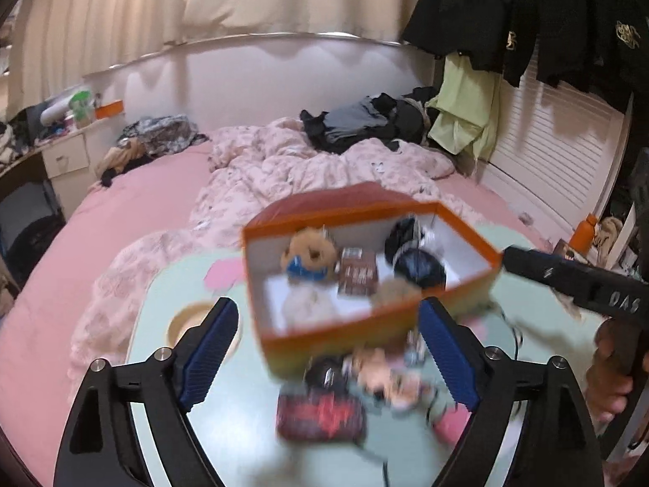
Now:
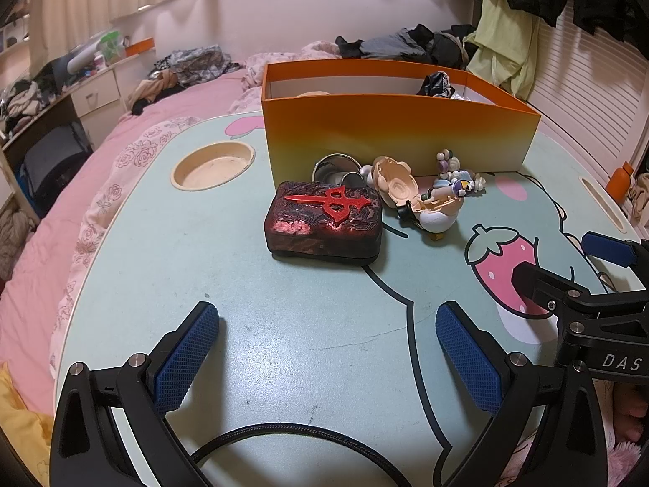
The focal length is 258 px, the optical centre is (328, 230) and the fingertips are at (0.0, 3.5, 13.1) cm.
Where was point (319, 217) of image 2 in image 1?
[316, 426]
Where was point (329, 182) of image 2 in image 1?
[316, 380]
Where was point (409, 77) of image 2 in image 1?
[379, 221]
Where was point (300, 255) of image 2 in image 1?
[300, 439]
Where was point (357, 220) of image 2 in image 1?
[344, 427]
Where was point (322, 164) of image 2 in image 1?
[309, 368]
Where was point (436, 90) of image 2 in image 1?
[406, 240]
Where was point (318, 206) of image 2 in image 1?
[313, 417]
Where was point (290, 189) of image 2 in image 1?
[290, 401]
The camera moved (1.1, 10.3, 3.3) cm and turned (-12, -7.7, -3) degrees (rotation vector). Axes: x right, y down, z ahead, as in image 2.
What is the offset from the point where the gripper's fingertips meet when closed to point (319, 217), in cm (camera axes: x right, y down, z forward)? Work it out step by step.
Same point in image 1: (316, 426)
Lens distortion: too large to triangulate
Depth ≈ 12.1 cm
Right of the camera = (x − centre x) × depth ÷ focal length = (319 − 328) × 12.1 ÷ 258 = -0.4 cm
Down from the camera = (y − centre y) × depth ÷ focal length = (217 − 230) × 12.1 ÷ 258 = -0.6 cm
Offset = (right, down, depth) − fingertips = (-0.4, -0.6, 12.1) − (0.0, 3.5, 13.1) = (-0.4, -4.1, -1.0) cm
Between the fingers? no
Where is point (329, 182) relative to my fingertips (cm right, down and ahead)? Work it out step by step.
Same point in image 1: (316, 380)
Lens distortion: too large to triangulate
Depth ≈ 15.7 cm
Right of the camera = (x − centre x) × depth ÷ focal length = (329 − 328) × 15.7 ÷ 258 = 0.1 cm
Down from the camera = (y − centre y) × depth ÷ focal length = (182 − 230) × 15.7 ÷ 258 = -2.9 cm
Offset = (right, down, depth) − fingertips = (0.1, -2.9, 15.7) − (0.0, 3.5, 13.1) = (0.1, -6.4, 2.6) cm
Between the fingers? no
